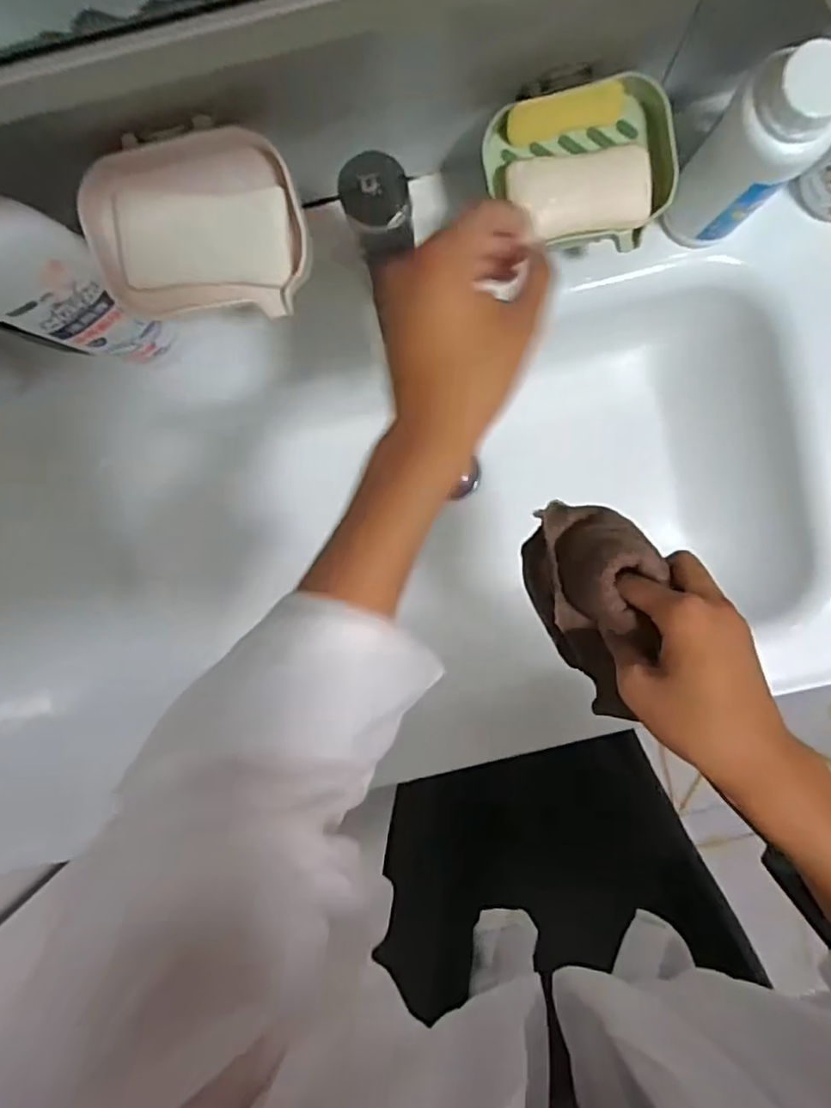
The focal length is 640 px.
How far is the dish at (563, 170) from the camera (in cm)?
45.0
